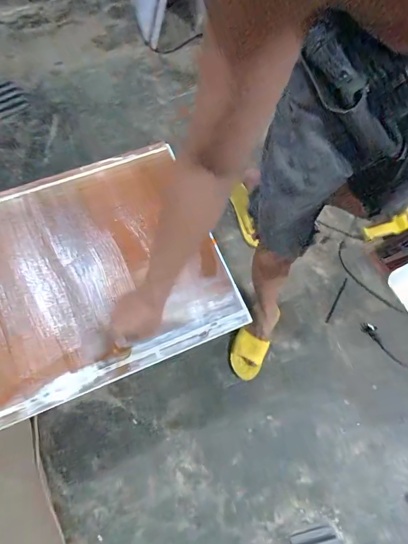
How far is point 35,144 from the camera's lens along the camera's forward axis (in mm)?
1405

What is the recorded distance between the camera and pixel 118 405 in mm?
1057

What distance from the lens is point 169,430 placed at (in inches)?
41.30

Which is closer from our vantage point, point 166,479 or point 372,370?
point 166,479

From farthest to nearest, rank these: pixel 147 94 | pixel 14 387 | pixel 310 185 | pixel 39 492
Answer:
pixel 147 94
pixel 39 492
pixel 14 387
pixel 310 185

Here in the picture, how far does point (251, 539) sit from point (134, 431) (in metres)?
0.463

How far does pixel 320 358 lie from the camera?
1170 millimetres

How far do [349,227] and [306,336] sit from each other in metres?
0.457

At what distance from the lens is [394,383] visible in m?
1.161

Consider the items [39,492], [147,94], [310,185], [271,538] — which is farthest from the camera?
[147,94]

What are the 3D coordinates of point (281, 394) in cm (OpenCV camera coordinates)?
(26.0, 40.9, 111.0)

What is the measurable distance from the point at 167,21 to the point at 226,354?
155.4 centimetres

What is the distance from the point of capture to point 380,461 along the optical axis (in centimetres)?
107.2

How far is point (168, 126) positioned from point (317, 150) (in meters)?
1.103

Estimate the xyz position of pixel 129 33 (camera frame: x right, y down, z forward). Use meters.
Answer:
(-0.401, -1.291, 1.746)

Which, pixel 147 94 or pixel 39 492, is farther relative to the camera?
pixel 147 94

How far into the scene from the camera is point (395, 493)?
1.049 metres

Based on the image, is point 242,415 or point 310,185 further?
point 242,415

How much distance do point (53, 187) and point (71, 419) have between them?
0.716m

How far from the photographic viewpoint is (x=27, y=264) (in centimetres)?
72.5

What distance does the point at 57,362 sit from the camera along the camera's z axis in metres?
0.662

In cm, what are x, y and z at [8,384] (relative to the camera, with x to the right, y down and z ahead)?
(-38.4, 22.0, 63.5)

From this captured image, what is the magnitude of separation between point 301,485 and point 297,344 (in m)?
0.426
